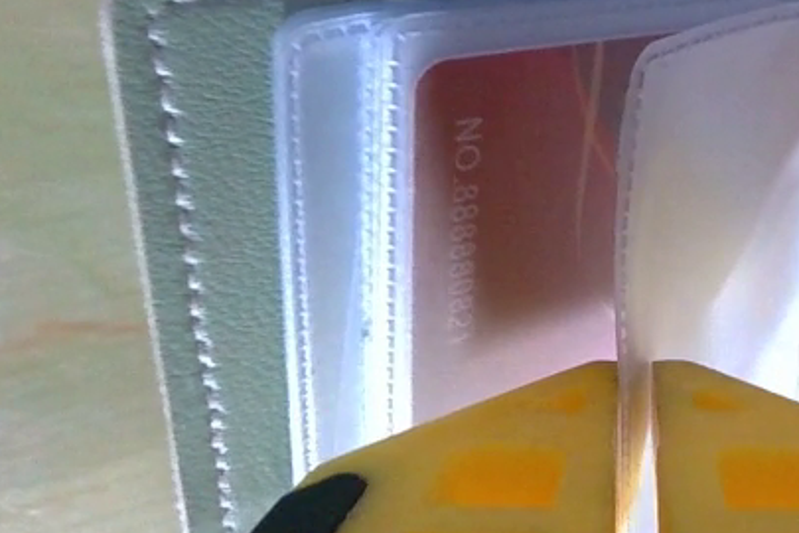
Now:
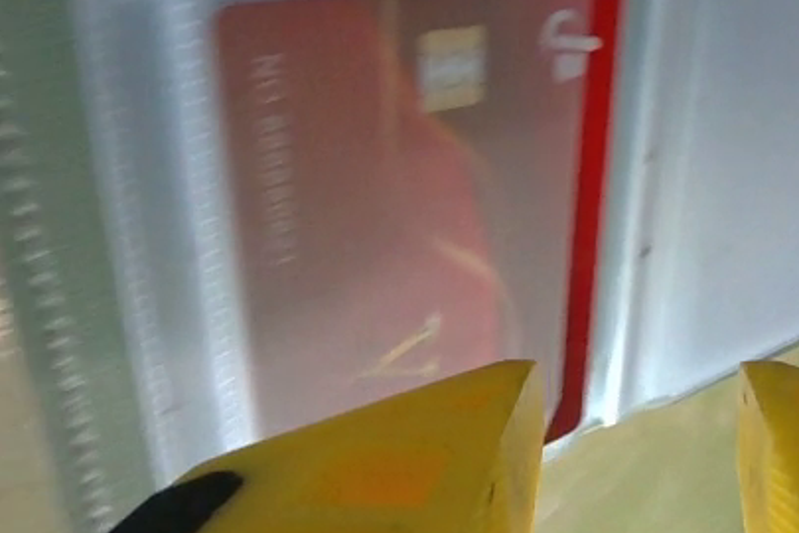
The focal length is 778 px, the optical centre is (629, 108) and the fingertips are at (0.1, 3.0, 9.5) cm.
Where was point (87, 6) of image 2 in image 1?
[288, 61]
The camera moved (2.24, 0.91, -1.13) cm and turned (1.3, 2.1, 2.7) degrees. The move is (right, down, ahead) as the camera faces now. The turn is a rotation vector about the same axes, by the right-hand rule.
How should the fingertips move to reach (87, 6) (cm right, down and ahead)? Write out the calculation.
In image 1: (288, 61)
Lens distortion: small
With the camera's turn undone = (288, 61) rotated by (-1.3, -2.1, -2.7) degrees = (252, 95)
Disparity in x = 252 - 87 = 165 px
Pixels from centre = 252 - 629 = -377 px
Depth = (focal length * move right - pixels from centre * move ahead) / disparity = (778 * 2.24 - (-377) * (-1.13)) / 165 = (1742.72 - 426.01) / 165 = 1316.71 / 165 = 8.0 cm
Right of the camera = (x - centre x) * depth / focal length = (87 - 629) * 8.0 / 778 = -5.6 cm
Down from the camera = (y - centre y) * depth / focal length = (6 - 108) * 8.0 / 778 = -1.0 cm
From the fingertips = (right, down, depth) - fingertips = (-5.6, -1.0, 8.0) - (0.1, 3.0, 9.5) = (-5.7, -4.0, -1.5) cm
Between the fingers? no
